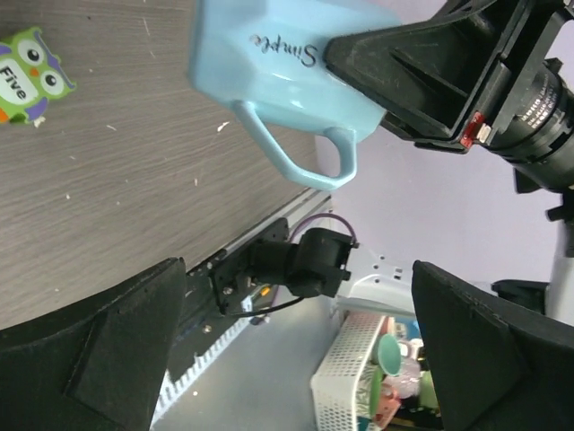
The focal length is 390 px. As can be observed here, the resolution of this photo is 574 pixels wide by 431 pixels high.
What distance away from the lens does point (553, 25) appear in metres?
0.194

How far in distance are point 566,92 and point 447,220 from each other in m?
0.536

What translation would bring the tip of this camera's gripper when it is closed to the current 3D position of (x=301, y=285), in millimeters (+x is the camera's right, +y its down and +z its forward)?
(15, 71, 353)

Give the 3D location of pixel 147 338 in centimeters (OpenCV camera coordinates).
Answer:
(-4.1, 3.6, 11.4)

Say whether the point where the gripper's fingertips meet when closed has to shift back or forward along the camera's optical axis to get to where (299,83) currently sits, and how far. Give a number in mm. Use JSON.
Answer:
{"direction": "forward", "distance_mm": 47}

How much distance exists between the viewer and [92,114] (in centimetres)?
34.9

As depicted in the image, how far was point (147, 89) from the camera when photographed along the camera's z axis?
0.401 metres

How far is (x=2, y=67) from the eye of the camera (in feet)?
0.884

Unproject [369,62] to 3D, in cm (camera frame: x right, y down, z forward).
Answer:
(4.1, -7.7, 19.3)

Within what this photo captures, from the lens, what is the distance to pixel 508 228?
68.6cm

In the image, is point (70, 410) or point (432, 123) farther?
point (432, 123)

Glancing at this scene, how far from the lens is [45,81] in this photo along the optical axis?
294 millimetres

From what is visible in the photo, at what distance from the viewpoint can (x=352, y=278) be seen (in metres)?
0.480

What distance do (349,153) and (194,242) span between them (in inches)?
11.89

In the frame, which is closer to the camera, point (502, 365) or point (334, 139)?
point (502, 365)

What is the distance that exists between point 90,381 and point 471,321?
0.291 feet

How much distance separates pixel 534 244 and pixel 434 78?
0.616 m

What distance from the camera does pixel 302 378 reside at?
2.504 ft

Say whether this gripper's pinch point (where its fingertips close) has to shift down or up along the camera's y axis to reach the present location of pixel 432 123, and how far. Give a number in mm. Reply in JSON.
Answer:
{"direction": "up", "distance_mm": 66}

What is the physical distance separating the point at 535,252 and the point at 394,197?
0.900 feet

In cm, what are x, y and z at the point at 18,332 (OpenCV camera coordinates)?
(-5.3, 2.3, 7.8)

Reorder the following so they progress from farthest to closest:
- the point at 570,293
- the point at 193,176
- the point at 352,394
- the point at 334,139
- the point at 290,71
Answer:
the point at 352,394
the point at 193,176
the point at 570,293
the point at 334,139
the point at 290,71

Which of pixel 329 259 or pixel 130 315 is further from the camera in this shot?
pixel 329 259

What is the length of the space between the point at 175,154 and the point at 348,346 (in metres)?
0.592

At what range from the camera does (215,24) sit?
0.606 ft

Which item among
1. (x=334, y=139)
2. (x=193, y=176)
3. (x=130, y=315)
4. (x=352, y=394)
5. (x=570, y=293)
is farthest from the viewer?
(x=352, y=394)

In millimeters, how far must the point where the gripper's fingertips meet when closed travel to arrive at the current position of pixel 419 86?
122
